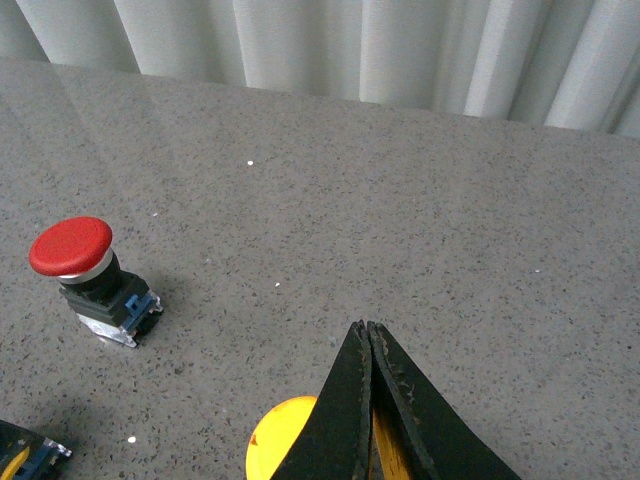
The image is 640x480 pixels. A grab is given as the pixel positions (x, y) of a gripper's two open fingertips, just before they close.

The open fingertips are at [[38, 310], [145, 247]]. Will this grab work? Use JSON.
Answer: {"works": true}

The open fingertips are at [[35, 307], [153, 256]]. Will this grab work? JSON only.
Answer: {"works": true}

